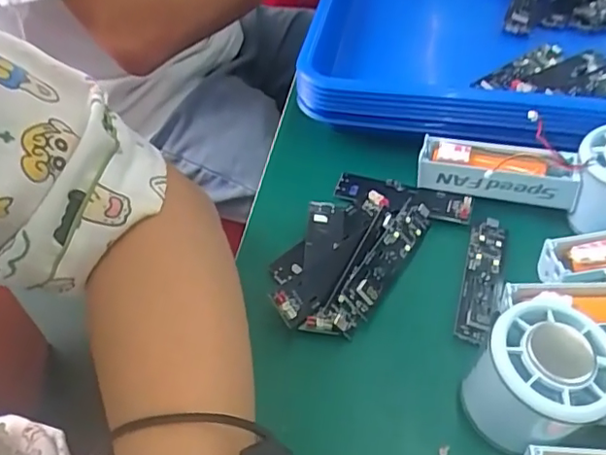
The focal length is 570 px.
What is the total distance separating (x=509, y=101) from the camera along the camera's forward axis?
0.370 metres

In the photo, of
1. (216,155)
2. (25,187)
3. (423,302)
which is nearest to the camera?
(25,187)

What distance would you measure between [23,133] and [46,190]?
0.026 metres

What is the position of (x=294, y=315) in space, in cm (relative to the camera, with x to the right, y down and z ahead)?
(-0.5, 4.8, 31.4)

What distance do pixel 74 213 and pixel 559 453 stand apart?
0.809 feet

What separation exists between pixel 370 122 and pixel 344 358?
6.45 inches

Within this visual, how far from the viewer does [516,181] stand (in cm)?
36.1

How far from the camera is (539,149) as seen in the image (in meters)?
0.369

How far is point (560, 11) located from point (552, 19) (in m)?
0.014

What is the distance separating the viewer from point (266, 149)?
0.647 m

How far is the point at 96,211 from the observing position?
270mm

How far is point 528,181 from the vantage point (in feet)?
1.172

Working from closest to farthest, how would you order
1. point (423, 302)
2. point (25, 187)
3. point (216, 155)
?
point (25, 187), point (423, 302), point (216, 155)

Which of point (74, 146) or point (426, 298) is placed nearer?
point (74, 146)

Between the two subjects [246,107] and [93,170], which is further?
[246,107]

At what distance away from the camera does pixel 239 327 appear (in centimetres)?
30.3

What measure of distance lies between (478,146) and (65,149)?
9.95 inches

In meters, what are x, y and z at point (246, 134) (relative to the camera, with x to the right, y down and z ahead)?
(-0.066, -0.107, 0.661)

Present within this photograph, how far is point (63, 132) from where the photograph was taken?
26.5cm

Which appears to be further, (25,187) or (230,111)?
(230,111)

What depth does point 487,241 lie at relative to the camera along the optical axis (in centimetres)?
36.4

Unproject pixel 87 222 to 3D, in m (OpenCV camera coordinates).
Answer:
(-0.102, -0.003, 0.269)

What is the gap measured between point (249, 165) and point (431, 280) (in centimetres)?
34.8
